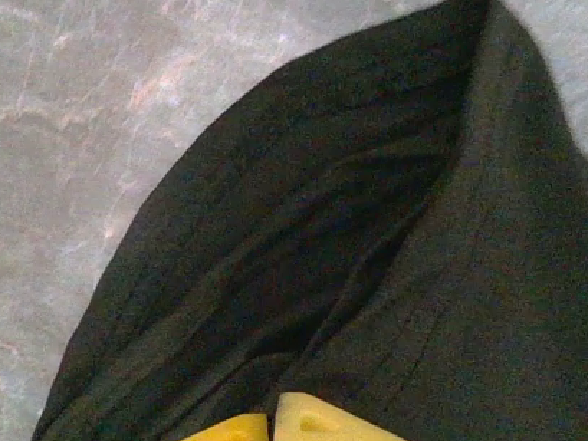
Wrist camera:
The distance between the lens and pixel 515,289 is 16.0 cm.
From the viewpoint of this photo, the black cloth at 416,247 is 15.9 cm away.
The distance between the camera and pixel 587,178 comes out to 15.9 cm.
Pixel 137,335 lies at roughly 16.4 cm from the camera.
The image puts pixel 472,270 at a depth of 16.0 cm.
